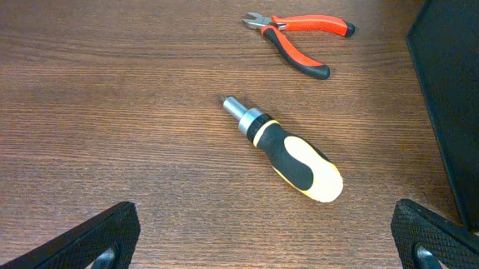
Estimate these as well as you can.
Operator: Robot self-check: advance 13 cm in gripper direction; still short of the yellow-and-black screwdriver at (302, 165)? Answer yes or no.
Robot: no
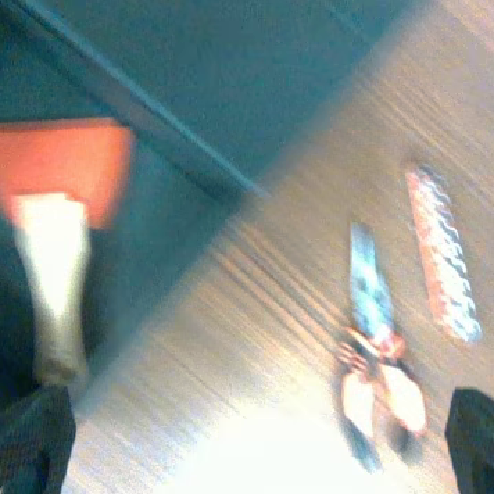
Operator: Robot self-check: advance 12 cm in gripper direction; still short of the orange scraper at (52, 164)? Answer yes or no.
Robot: yes
